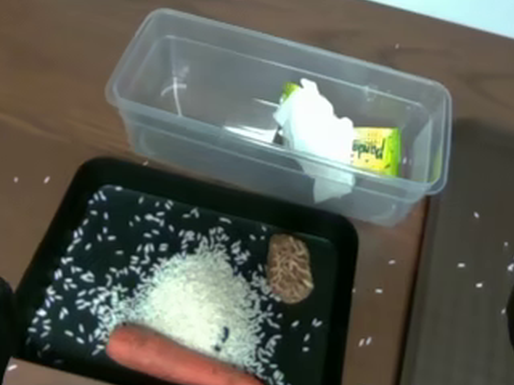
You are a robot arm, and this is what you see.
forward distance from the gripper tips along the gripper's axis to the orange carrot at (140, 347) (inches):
9
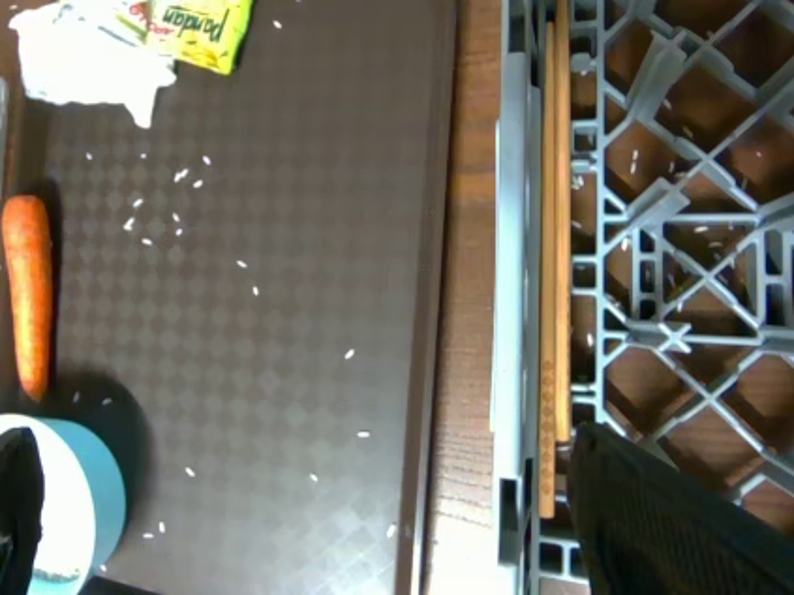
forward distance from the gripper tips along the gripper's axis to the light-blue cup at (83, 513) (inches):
7
